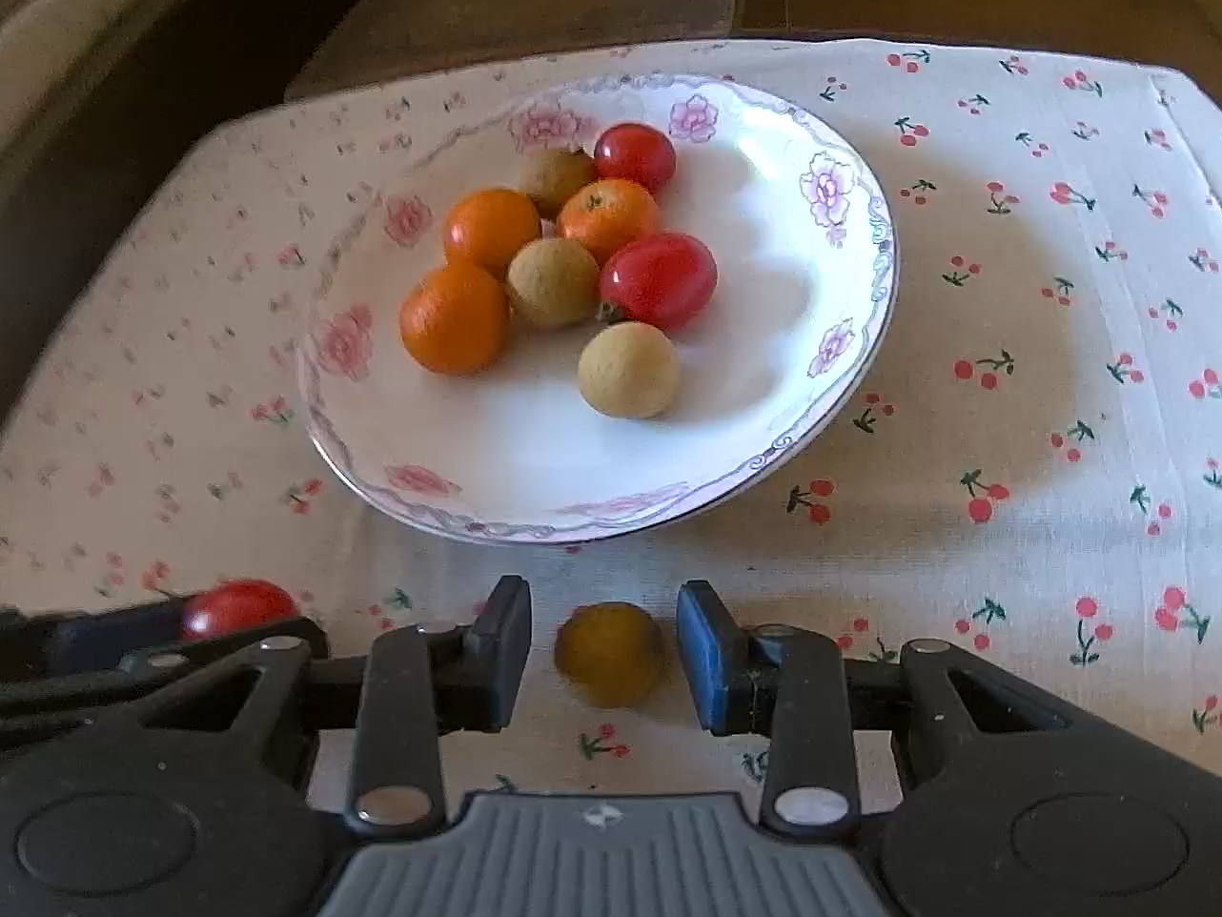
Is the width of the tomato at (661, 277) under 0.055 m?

Yes

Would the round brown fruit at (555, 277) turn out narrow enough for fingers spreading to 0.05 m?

Yes

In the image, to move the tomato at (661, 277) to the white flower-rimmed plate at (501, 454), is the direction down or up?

down

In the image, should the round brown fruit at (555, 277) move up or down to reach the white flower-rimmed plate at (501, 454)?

down

